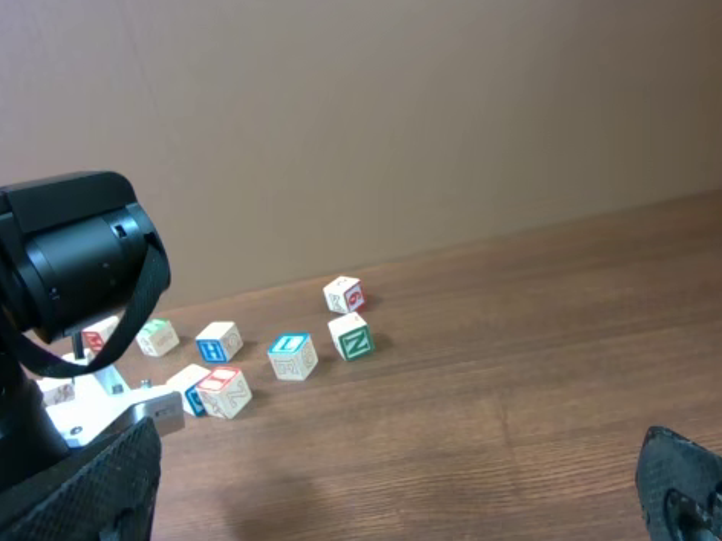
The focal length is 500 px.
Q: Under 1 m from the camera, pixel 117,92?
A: yes
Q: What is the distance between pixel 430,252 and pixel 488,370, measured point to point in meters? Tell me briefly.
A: I get 0.258 m.
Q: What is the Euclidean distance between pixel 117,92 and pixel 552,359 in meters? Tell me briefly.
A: They're about 0.539 m apart.
